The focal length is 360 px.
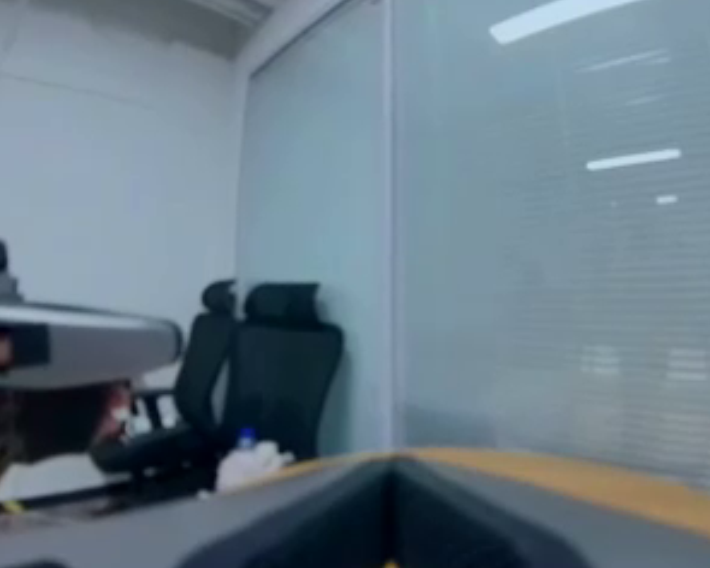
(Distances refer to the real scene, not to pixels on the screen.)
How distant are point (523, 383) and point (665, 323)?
35.1cm

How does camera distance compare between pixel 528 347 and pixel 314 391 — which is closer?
pixel 528 347

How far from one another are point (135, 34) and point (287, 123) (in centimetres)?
116.2

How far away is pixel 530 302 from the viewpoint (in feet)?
2.599

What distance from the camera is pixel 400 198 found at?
1.095m

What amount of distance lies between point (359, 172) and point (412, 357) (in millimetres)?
656

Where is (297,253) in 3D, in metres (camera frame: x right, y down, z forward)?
(-0.240, -0.125, 1.497)

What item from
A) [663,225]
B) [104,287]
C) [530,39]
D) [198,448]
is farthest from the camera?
[104,287]

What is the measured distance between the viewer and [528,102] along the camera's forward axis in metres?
0.787

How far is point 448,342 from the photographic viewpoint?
3.152 feet

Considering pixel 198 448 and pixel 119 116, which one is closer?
pixel 198 448

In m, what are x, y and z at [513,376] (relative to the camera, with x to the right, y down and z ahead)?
(0.385, 0.228, 0.820)

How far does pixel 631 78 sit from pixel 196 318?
199.0 cm

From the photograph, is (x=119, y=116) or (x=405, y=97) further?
(x=119, y=116)

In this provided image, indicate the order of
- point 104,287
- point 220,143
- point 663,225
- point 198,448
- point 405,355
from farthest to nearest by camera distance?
1. point 220,143
2. point 104,287
3. point 198,448
4. point 405,355
5. point 663,225

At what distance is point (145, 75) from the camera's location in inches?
68.18

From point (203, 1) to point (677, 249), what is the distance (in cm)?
234.8

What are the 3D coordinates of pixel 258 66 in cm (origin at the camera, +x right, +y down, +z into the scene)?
(-54.0, -118.1, 179.3)

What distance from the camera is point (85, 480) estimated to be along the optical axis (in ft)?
4.956

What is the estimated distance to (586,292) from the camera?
27.47 inches

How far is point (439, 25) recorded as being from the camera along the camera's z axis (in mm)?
984

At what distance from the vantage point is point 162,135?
1.801 m

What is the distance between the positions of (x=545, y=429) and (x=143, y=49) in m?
2.534
